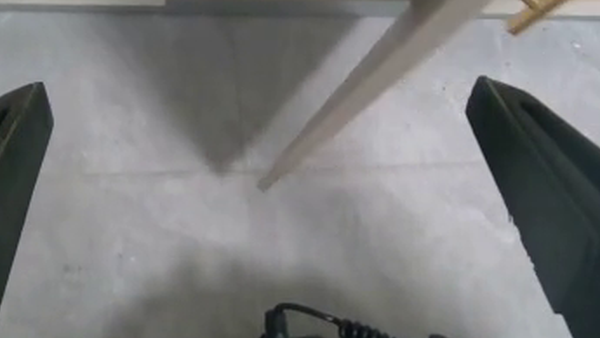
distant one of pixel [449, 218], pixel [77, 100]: pixel [449, 218]
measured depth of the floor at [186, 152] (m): 0.83
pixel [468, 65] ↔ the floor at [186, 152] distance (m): 0.55
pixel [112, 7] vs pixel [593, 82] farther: pixel [593, 82]
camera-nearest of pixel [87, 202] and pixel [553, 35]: pixel [87, 202]
